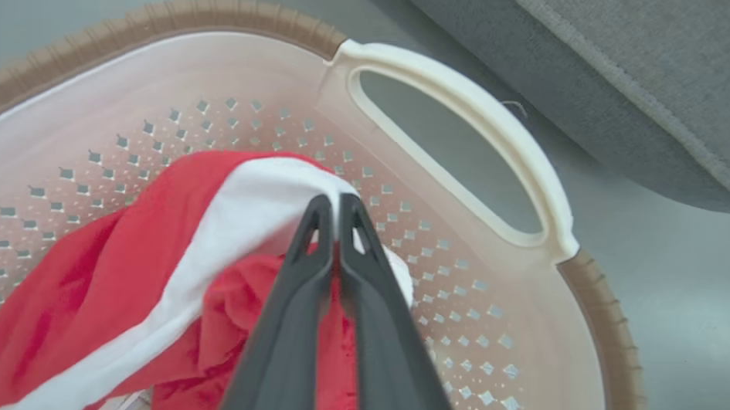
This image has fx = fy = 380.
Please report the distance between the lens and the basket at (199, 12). 13.3 centimeters
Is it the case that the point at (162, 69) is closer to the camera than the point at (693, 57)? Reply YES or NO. YES
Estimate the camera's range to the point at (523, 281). 15.7 centimeters
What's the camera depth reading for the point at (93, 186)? 15.7 centimeters
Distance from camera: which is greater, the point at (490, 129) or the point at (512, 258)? the point at (512, 258)
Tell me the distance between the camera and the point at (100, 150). 14.9 centimeters
